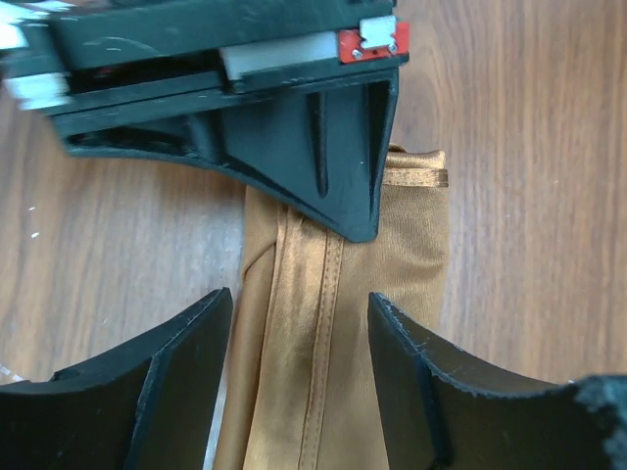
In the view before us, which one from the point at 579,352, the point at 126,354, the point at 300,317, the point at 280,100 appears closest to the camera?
the point at 126,354

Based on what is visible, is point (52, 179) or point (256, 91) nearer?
point (256, 91)

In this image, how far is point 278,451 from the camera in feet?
0.529

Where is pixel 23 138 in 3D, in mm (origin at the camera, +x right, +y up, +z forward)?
(-135, 45, 172)

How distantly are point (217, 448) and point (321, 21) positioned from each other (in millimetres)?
173

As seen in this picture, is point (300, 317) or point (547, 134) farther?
point (547, 134)

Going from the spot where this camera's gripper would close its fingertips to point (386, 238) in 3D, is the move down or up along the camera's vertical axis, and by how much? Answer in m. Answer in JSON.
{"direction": "up", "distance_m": 0.024}

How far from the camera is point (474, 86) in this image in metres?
0.200

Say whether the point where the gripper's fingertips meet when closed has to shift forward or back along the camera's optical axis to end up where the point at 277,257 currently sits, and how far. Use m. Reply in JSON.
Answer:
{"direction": "forward", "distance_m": 0.024}

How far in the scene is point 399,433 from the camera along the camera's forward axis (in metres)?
0.096

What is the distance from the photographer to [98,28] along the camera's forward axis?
81mm

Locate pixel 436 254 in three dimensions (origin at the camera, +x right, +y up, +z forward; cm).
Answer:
(5.4, -0.7, 17.6)

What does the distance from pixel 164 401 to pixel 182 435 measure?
0.018 metres

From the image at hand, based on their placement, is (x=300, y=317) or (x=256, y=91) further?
(x=300, y=317)

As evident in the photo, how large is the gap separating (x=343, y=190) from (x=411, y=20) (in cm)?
11.5

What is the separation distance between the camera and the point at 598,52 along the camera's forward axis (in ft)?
0.690

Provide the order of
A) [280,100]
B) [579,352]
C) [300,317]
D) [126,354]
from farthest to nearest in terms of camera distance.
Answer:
[579,352] → [300,317] → [280,100] → [126,354]

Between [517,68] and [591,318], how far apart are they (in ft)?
0.454

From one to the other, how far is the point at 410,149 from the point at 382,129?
2.72 inches

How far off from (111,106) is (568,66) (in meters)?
0.228

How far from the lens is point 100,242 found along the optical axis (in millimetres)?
172

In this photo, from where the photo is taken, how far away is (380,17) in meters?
0.094

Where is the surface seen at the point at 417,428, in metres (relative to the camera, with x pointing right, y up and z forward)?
(0.020, -0.040, 0.079)

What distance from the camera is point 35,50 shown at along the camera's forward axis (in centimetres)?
7.9

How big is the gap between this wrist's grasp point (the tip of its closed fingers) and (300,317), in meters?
0.023

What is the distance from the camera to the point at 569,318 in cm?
19.6

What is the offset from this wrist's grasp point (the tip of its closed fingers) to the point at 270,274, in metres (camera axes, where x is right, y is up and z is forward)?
(-0.014, 0.008, 0.027)
